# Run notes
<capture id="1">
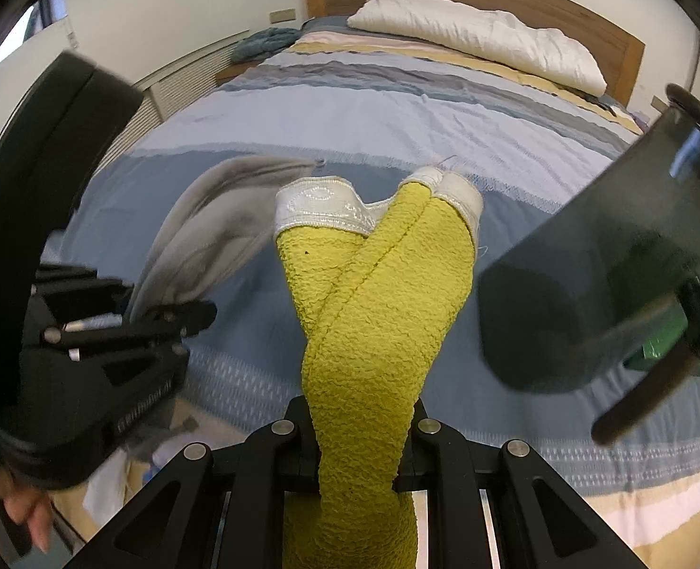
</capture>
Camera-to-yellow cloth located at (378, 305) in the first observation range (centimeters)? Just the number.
8.4
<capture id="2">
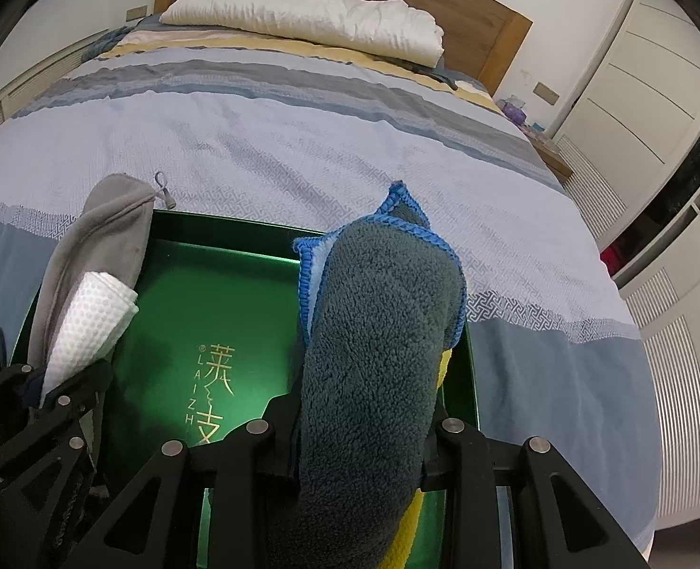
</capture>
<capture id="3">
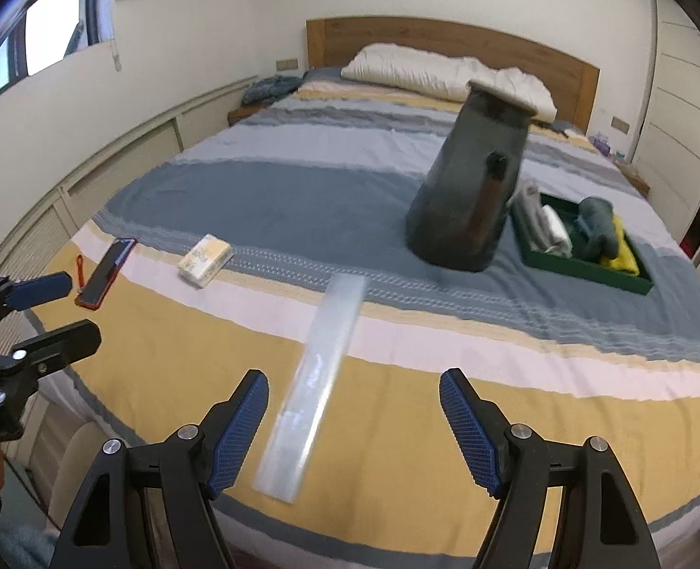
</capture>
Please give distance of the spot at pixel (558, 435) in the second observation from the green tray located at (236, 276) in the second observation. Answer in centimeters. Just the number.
28.0
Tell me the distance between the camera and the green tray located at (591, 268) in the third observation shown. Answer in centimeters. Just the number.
40.1
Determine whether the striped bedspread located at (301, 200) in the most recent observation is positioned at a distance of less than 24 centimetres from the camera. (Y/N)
N
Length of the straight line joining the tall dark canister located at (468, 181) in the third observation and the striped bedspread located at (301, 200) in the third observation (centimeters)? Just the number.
33.6
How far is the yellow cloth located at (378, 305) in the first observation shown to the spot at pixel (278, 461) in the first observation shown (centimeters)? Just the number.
5.2
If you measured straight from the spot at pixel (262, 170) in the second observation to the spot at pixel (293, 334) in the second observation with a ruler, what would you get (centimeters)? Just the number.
17.1
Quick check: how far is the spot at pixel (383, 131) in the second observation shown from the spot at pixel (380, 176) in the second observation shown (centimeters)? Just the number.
13.5
